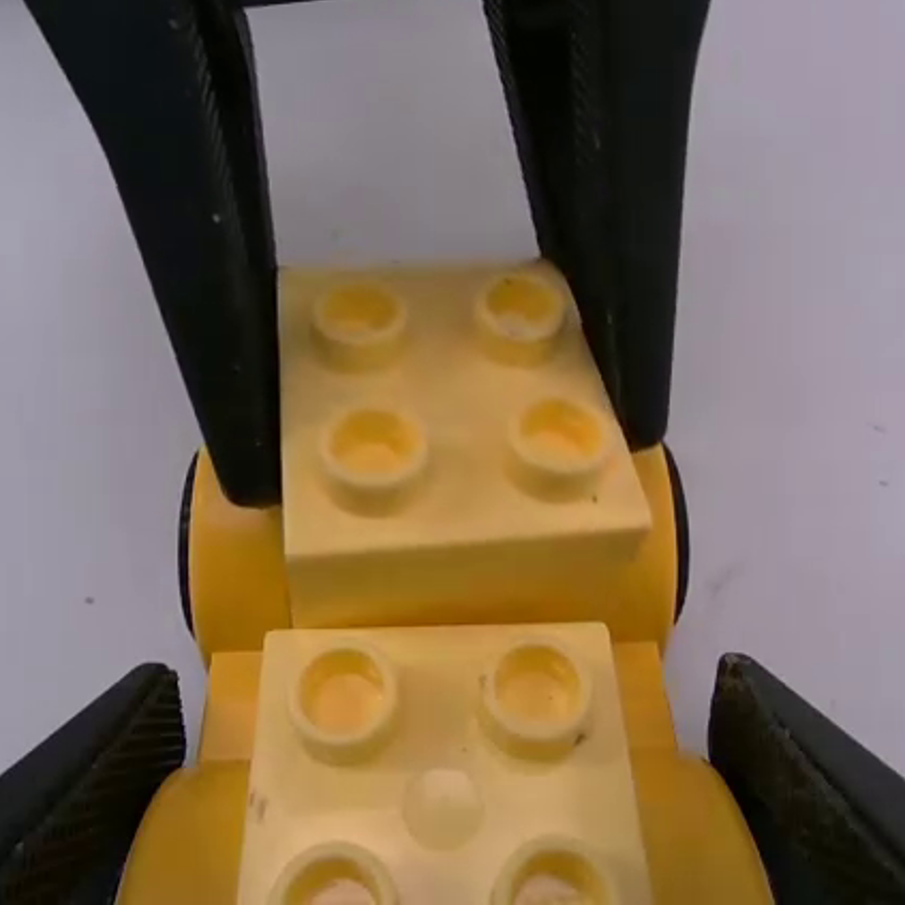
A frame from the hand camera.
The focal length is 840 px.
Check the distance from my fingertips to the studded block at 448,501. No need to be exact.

3 cm

